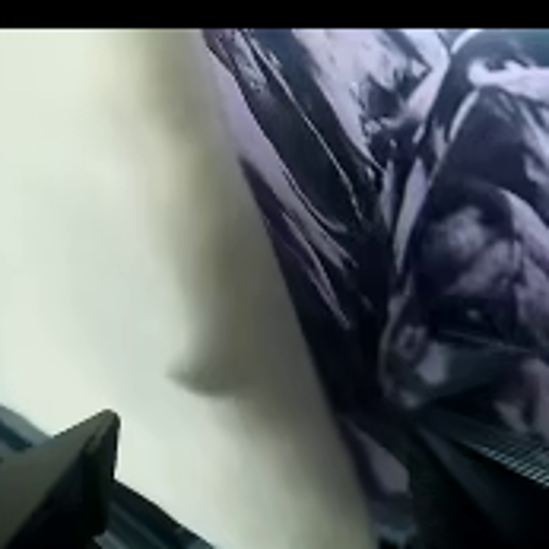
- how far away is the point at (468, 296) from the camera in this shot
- Approximately 15.5 cm.
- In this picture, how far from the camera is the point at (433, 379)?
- Around 17.5 cm.
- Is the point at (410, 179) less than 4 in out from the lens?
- nope
